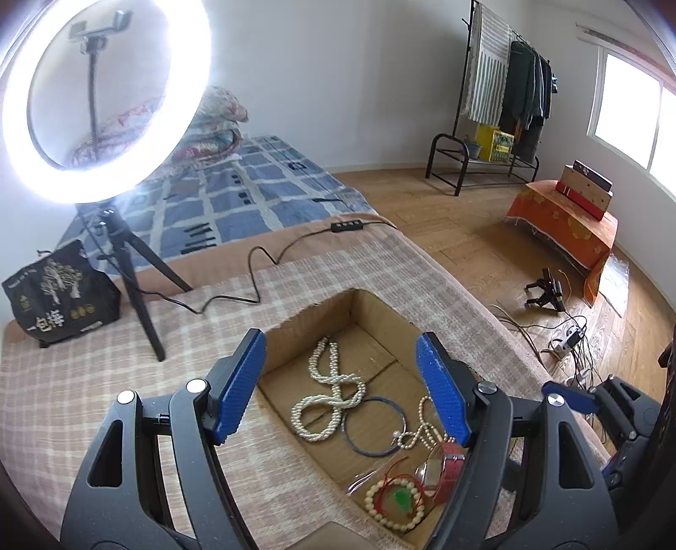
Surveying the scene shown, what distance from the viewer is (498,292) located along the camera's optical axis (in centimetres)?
90.8

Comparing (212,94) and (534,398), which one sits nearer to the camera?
(534,398)

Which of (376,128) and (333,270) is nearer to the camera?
(333,270)

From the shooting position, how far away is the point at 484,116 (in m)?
1.45

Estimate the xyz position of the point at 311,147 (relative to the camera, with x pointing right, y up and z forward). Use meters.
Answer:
(-0.176, 0.752, 1.527)

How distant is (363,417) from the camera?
246 mm

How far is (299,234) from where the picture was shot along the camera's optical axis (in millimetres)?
509

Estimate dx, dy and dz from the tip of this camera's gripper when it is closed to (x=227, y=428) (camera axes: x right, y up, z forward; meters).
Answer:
(-0.034, -0.015, -0.067)

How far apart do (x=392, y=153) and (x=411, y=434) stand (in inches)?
75.85

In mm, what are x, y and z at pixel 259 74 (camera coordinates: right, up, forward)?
(-433, 1041, 1084)

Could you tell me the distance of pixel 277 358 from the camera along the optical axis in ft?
0.91

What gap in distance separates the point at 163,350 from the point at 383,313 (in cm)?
29.8

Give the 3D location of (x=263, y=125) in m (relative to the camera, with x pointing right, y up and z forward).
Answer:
(-0.436, 0.810, 1.296)

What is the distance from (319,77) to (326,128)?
1.127 feet

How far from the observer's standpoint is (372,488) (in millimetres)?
178

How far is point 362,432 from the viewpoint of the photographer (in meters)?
0.23

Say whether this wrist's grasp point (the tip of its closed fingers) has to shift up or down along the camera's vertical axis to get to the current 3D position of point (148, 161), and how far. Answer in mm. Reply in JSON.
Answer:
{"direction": "up", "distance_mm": 140}

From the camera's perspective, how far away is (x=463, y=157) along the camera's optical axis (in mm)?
1583

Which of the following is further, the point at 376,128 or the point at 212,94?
the point at 376,128

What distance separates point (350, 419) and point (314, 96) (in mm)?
1592

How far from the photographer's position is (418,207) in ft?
4.64

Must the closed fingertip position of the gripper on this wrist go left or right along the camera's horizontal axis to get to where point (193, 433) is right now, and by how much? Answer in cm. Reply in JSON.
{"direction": "left", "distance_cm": 3.8}

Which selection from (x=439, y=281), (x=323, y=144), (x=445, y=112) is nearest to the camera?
(x=439, y=281)

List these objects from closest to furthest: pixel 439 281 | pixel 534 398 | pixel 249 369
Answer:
pixel 249 369, pixel 534 398, pixel 439 281

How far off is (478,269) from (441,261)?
0.18 meters

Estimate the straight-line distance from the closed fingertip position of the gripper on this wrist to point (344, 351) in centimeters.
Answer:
19.1

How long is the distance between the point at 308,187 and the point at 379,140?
1.23 m
